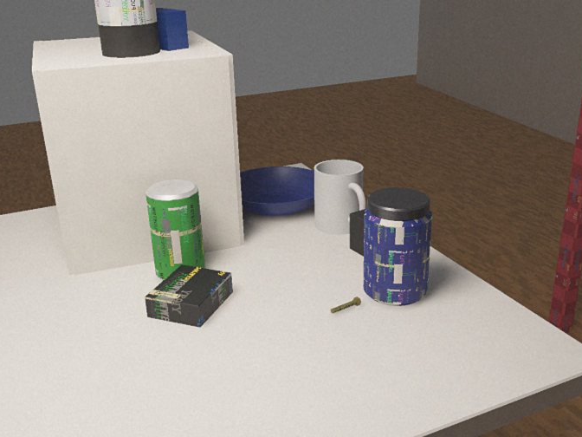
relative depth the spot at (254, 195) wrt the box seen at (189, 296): 35.4 centimeters
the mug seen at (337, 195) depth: 95.6 centimeters
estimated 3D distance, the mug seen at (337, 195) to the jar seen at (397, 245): 22.2 centimeters
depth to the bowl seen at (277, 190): 113.8 centimeters
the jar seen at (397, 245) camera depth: 75.1 centimeters
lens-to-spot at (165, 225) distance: 82.1 centimeters
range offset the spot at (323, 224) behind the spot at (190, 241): 14.6 centimeters
